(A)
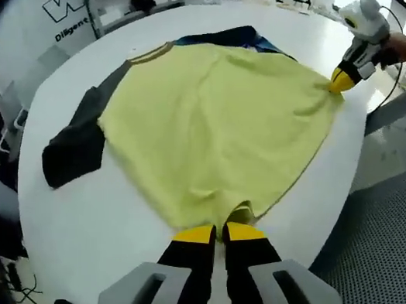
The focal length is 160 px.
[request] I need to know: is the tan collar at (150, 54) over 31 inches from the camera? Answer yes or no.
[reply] No
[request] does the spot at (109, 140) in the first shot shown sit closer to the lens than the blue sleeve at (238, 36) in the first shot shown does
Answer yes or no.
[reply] Yes
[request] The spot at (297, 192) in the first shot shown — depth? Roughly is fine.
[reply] 6 inches
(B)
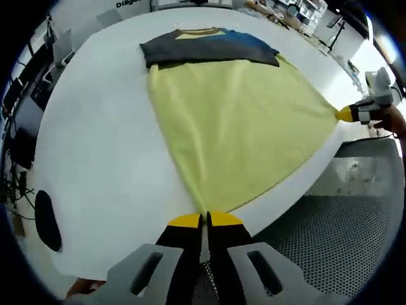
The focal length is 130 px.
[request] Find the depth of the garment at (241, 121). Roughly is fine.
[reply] 6 inches
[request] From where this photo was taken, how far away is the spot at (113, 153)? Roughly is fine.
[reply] 5 inches
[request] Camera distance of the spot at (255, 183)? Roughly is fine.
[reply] 5 inches
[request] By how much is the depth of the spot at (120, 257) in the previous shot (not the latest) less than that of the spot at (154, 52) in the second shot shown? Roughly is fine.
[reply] 3 inches
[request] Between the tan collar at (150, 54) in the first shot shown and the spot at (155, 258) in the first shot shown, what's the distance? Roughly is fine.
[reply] 16 inches
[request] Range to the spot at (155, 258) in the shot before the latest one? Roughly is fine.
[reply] 5 inches
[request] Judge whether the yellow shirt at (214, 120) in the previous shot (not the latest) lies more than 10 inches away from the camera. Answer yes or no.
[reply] No
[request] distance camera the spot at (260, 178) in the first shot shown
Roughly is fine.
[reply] 7 inches
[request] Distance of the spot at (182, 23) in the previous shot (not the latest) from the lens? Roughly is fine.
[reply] 20 inches
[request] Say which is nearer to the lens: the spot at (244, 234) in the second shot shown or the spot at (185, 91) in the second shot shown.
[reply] The spot at (244, 234) in the second shot shown
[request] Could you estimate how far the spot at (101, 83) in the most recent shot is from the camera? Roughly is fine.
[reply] 7 inches
